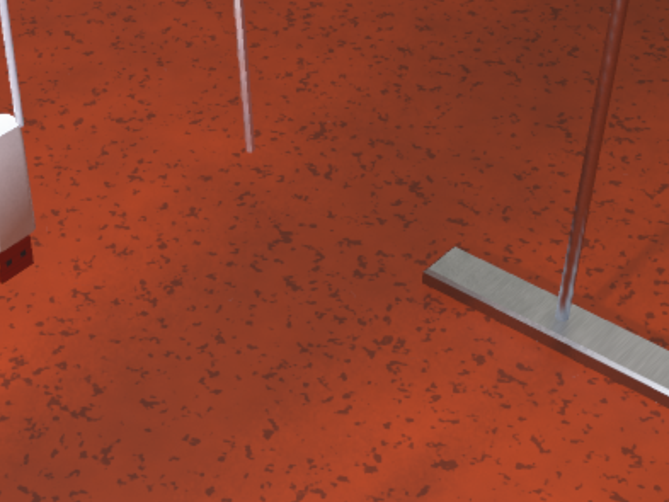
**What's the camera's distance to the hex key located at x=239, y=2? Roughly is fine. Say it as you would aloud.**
three hundred ninety-nine millimetres

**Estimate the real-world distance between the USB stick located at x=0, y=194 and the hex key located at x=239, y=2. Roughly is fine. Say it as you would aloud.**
ninety-six millimetres

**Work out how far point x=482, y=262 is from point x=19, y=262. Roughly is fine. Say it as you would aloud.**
four hundred thirty-nine millimetres

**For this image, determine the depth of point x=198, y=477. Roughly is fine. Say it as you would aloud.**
six hundred fifty-nine millimetres

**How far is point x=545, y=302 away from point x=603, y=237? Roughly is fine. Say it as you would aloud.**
eighty-seven millimetres

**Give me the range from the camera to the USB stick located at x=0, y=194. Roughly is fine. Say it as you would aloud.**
three hundred fifty-one millimetres

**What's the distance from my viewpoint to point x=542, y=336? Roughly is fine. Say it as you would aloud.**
seven hundred thirty-seven millimetres

